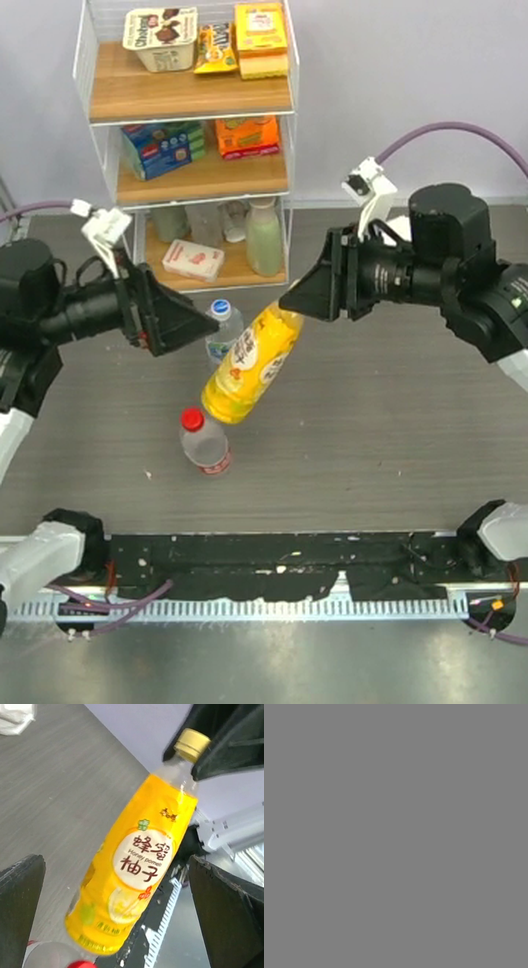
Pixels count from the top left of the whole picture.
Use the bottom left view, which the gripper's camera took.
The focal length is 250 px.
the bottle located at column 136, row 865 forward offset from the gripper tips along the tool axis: 2.8 cm.
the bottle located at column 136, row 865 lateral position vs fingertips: Right: 1.7 cm.
